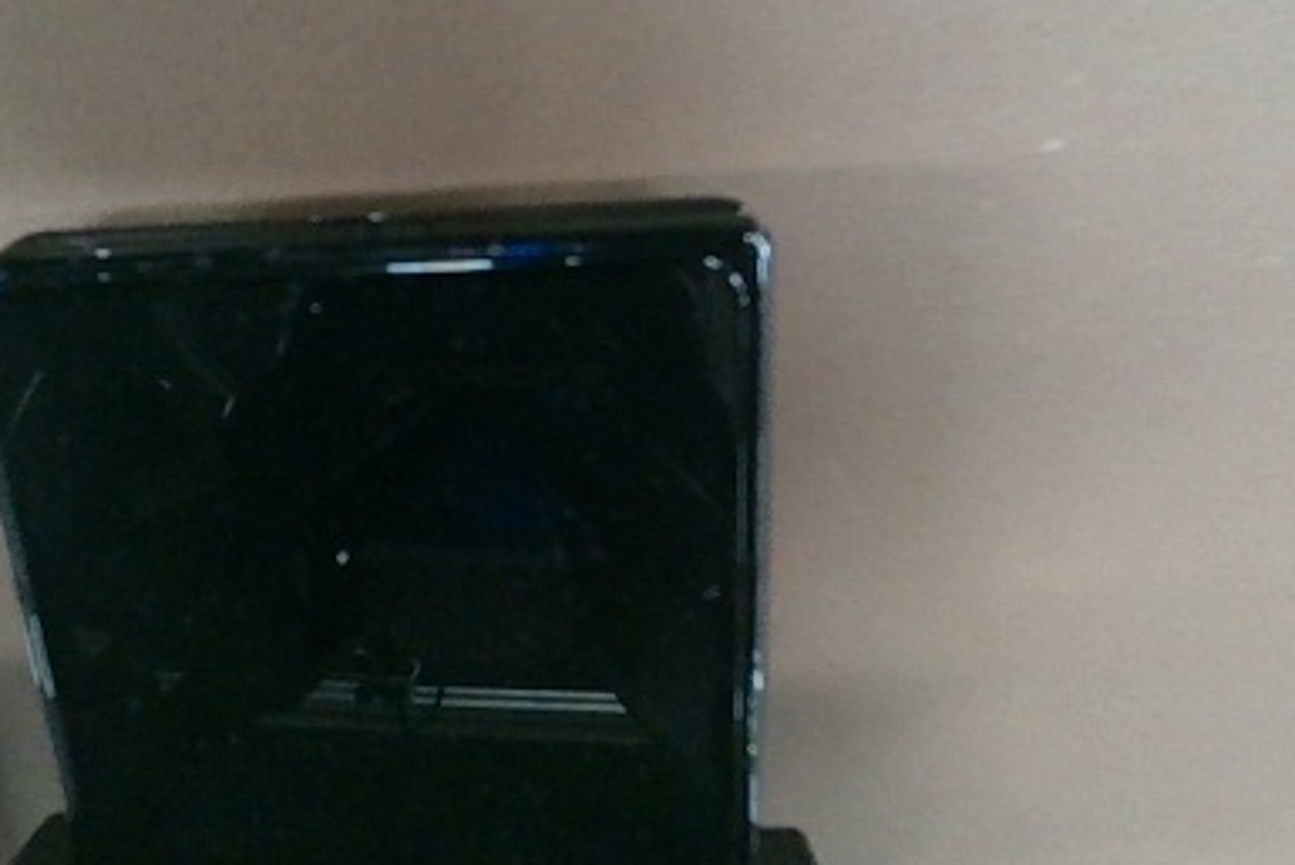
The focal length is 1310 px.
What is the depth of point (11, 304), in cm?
11.2
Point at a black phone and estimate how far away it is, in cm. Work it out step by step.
Location: (385, 496)
Edges: (55, 722), (758, 690)
Apparent span = sqrt((758 - 55)^2 + (722 - 690)^2) = 704 px
Actual span ≈ 6.8 cm
Depth = focal length * actual span / apparent span = 1310 * 6.8 / 704 = 12.7 cm
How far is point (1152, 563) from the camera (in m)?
0.153
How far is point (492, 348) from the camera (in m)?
0.111
